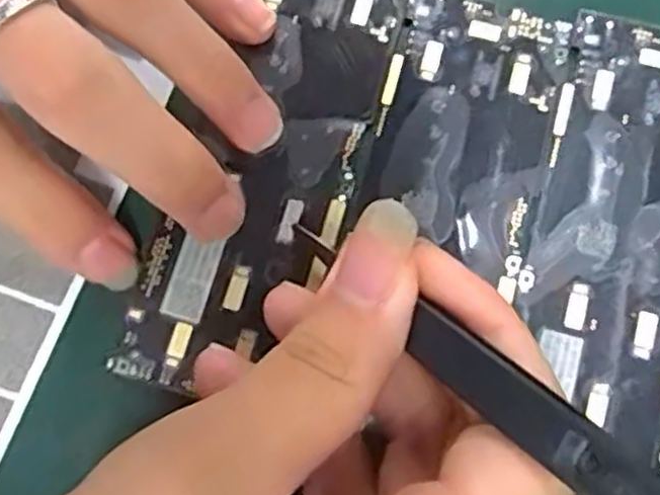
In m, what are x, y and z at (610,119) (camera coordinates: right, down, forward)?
(0.073, -0.033, 0.181)

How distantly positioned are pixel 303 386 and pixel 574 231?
84 millimetres

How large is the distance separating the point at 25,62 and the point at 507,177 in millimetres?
114

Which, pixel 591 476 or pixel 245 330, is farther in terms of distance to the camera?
pixel 245 330

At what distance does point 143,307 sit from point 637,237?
0.407ft

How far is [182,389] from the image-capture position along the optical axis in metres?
0.187

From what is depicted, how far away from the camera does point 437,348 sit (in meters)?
0.139

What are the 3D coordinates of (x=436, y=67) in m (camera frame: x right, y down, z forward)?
(0.028, -0.048, 0.188)

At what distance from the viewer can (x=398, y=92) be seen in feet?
0.619

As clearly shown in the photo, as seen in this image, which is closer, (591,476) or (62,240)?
(591,476)

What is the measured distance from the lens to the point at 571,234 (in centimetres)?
18.1

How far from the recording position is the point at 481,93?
0.187m

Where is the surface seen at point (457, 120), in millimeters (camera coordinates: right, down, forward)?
(33, -33, 186)

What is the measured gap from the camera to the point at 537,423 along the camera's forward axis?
12.4 cm

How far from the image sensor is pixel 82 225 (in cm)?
17.8

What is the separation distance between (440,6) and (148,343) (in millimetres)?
114

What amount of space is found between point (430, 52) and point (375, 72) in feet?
0.052

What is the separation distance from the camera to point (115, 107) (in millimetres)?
154

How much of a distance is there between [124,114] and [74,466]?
0.087 m

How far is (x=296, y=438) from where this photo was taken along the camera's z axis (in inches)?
5.27
